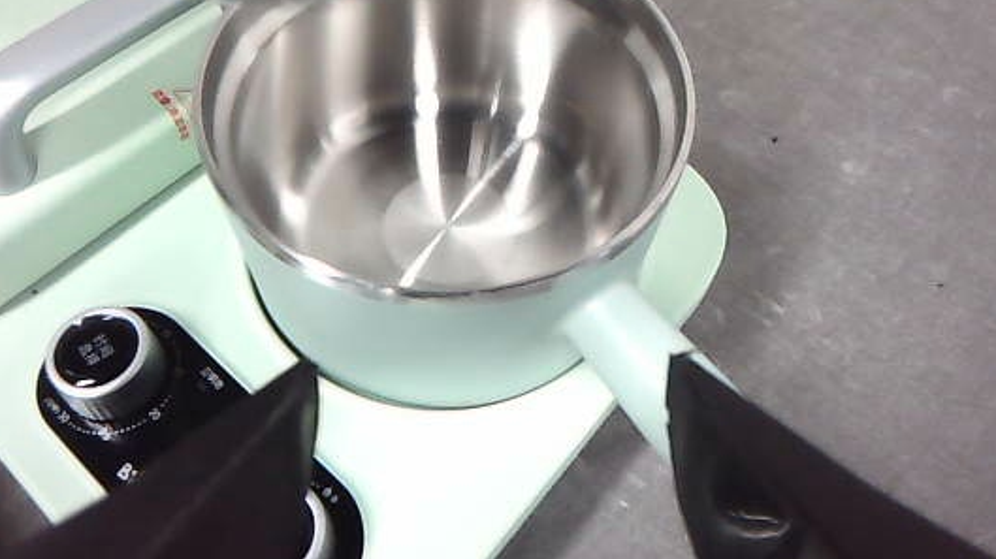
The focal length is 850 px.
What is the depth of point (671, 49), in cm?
27.5
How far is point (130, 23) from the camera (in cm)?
29.8
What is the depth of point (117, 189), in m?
0.319
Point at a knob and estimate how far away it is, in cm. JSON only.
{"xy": [106, 362], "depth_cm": 27.8}
